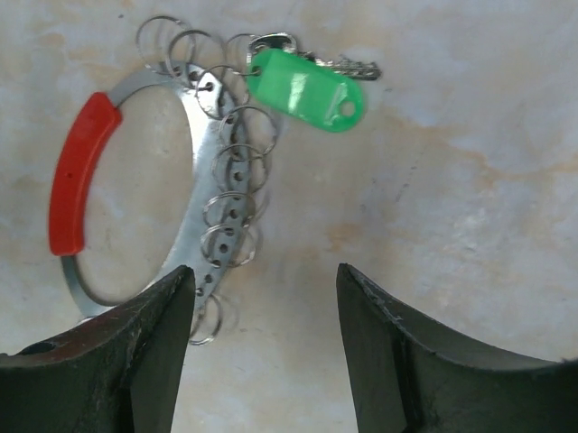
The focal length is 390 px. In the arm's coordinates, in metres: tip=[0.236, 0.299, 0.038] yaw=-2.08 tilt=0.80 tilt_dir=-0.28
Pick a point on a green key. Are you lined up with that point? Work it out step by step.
Green key: pixel (312, 94)
Going straight down, the gripper lands at: (279, 261)
Offset right in the picture ≈ 0.014 m
Offset up in the picture ≈ 0.070 m
Picture right, in the arm's axes = (cos(yaw), sin(yaw)) = (cos(-2.08), sin(-2.08)) = (-0.487, -0.873)
Picture up, in the arm's axes = (-sin(yaw), cos(yaw)) = (0.873, -0.487)
Move = offset right × picture right + offset up × picture up = 0.014 × (-0.487, -0.873) + 0.070 × (0.873, -0.487) = (0.054, -0.046) m
Goal = tip + move = (0.236, 0.299) + (0.054, -0.046) = (0.290, 0.253) m
Length of the move = √(0.054² + (-0.046)²) = 0.071 m
Lined up (within 0.02 m)? 0.071 ≥ 0.02, so no
